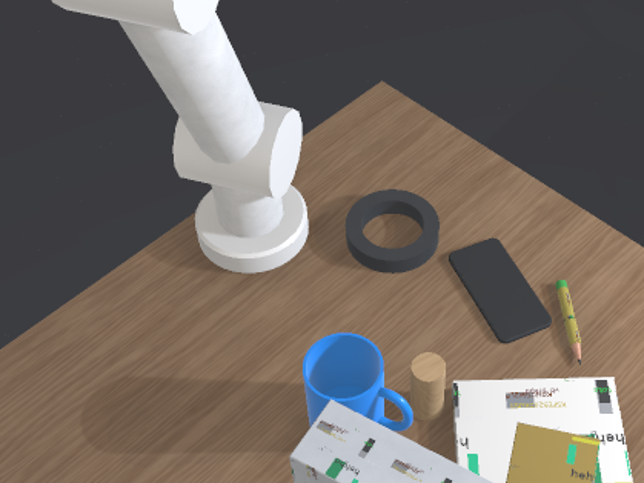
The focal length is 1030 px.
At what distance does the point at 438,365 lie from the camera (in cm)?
104.0

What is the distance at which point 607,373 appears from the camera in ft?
3.644

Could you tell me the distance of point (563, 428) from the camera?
3.438ft

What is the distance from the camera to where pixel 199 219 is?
4.073 feet

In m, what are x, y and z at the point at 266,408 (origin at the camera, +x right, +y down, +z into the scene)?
(-0.058, 0.178, 1.111)

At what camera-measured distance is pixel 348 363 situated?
3.558ft

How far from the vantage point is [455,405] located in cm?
107.4

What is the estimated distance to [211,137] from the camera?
1.054 meters

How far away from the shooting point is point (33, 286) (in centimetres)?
236.7

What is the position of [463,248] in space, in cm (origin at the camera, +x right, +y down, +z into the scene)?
(16.9, 0.8, 122.5)

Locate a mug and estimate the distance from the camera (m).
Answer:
(349,376), 1.103 m
